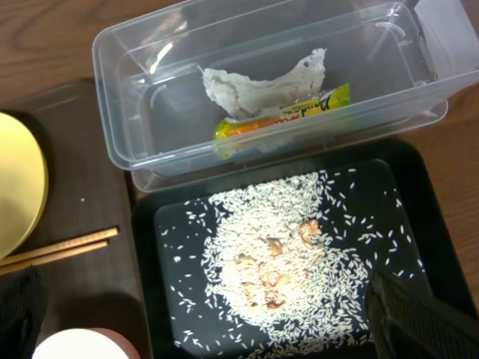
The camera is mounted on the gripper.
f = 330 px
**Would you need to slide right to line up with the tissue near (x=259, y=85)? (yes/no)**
Yes.

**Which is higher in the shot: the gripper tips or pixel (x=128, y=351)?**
The gripper tips.

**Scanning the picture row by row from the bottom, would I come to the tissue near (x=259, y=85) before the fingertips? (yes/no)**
No.

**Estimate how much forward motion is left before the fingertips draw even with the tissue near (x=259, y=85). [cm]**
Approximately 27.3 cm.

